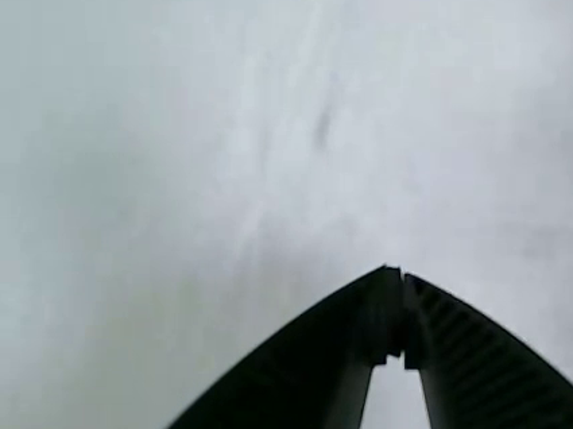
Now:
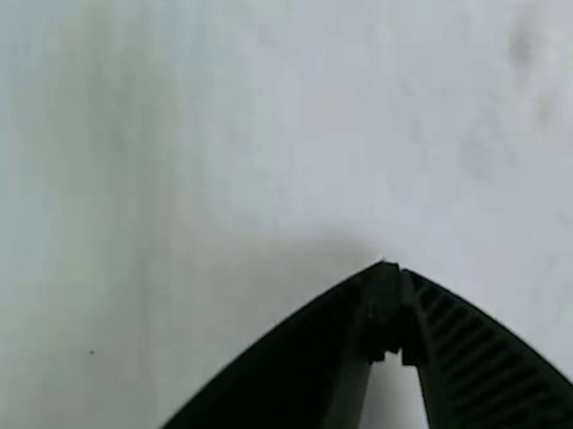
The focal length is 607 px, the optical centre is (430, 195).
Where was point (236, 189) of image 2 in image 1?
out of view
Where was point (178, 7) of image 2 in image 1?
[271, 294]
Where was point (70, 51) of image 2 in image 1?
[157, 307]
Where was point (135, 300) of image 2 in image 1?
out of view
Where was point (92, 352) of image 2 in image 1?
out of view
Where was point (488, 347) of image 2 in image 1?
on the gripper
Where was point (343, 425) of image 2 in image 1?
on the gripper
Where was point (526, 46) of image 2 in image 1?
out of view
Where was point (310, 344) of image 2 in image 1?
on the gripper
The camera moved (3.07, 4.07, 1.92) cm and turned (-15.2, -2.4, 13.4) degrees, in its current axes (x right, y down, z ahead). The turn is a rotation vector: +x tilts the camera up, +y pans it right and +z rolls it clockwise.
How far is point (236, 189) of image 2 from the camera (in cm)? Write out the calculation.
Same point in image 1: out of view, so can't triangulate
Depth by eye ≈ 15.5 cm
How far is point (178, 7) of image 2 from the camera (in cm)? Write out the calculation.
Same point in image 1: (271, 294)
Lens distortion: small
Corrected for the turn = (271, 294) rotated by (15.2, 2.4, -13.4) degrees = (308, 164)
Shift in y = 164 − 7 = 157 px
Pixels from centre = 164 − 195 = -31 px
Depth = (focal length × move down − pixels from centre × move ahead) / shift = (607 × 4.07 − (-31) × 1.92) / 157 = (2470.49 − (-59.52)) / 157 = 2530.01 / 157 = 16.1 cm
